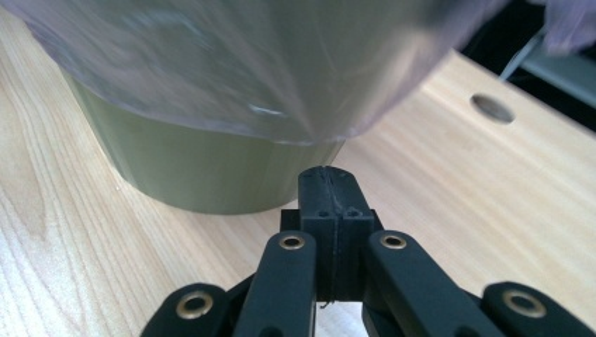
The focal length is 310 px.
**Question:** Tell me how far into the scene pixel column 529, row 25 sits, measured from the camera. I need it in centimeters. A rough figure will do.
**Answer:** 151 centimeters

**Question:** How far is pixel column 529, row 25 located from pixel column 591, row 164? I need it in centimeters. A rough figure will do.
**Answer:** 163 centimeters

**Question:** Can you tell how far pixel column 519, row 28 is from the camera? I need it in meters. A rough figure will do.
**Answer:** 1.54 meters

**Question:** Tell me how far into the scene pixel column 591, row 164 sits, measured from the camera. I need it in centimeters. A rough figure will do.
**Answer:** 31 centimeters

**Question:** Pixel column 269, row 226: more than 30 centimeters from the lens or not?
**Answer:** No

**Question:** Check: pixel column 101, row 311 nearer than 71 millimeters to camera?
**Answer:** No

